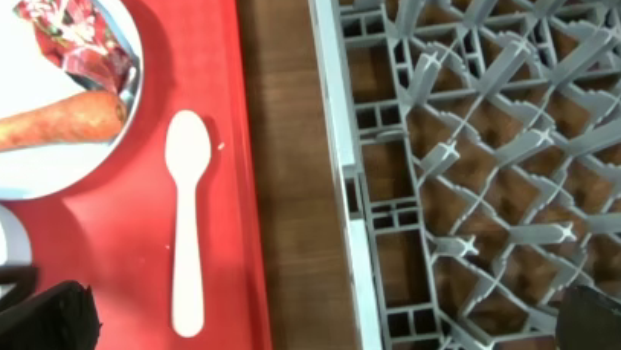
For the next grasp on the red serving tray at (99, 225), shift left or shift right? Answer in a sentence. -> In the photo, the red serving tray at (99, 225) is found to the left of the gripper.
Distance from the jaw tips to the red serving tray at (99, 225) along the approach axis? Answer in a sentence. -> The gripper's remaining advance to be level with the red serving tray at (99, 225) is 23.0 cm.
To get my fingers lined up with the carrot at (81, 118), which way and how far do I move sideways? Answer in a sentence. -> The sideways correction needed to align the end effector with the carrot at (81, 118) is 17.1 cm left.
Moving forward 32 cm along where it's aimed, does the hand stay short of the carrot at (81, 118)? -> Nope.
